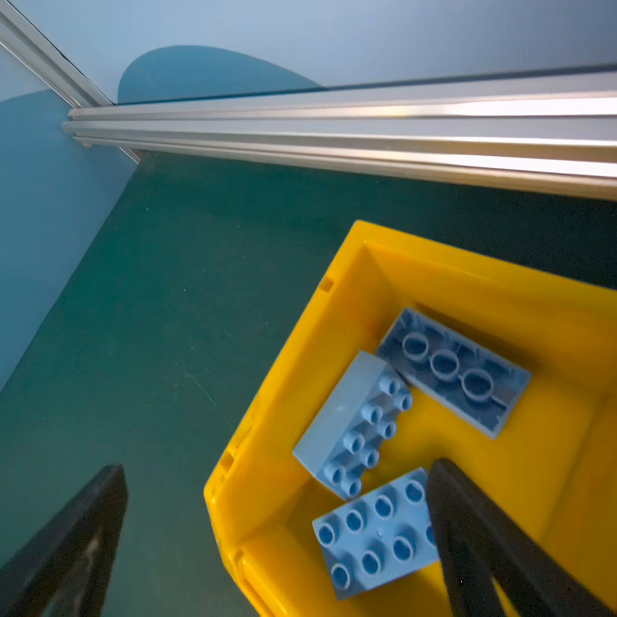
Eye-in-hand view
- Gripper-view vertical move to the yellow bin located at (x=616, y=352): up
- side offset the studded blue brick located at (x=355, y=422): right: 2 inches
